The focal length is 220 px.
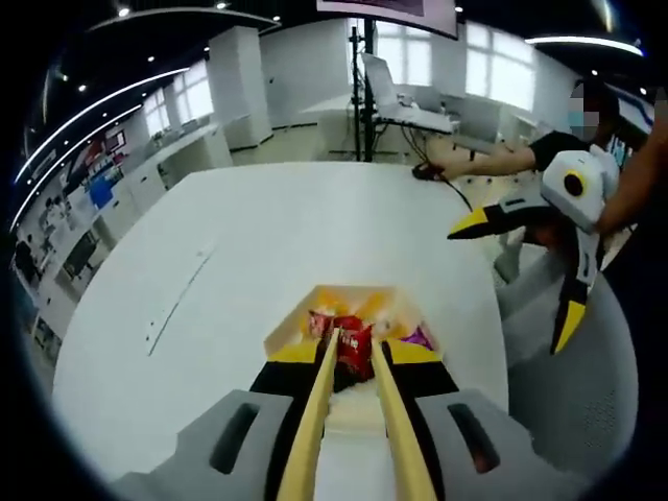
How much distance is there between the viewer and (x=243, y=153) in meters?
3.37

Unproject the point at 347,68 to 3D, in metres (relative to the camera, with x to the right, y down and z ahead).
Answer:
(-0.058, -3.386, 3.150)

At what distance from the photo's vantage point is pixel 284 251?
1.366 feet

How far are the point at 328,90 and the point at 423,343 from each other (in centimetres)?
460.2

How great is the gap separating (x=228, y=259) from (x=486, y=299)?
1.618 ft

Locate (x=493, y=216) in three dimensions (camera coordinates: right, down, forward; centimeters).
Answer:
(15.2, -3.3, 19.8)

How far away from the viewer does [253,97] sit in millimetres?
3068

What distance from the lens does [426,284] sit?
0.34 meters

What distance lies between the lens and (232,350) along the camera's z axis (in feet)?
0.88

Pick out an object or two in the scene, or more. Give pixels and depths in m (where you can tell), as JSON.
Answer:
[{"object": "person", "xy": [543, 151]}, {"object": "laptop stand", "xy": [380, 84], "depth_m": 0.639}, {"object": "small red snack packet", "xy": [355, 344], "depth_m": 0.123}, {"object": "beige hexagonal tray", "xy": [284, 328], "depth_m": 0.270}]

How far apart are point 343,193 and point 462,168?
362mm

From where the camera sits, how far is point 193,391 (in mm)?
211

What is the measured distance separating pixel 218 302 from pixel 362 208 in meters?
0.36

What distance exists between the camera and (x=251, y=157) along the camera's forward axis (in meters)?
3.15

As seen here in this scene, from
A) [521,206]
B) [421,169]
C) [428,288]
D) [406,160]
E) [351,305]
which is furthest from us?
[406,160]

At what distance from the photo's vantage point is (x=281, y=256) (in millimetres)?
406

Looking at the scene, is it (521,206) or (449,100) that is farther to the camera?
(449,100)

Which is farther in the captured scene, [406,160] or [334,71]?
[334,71]
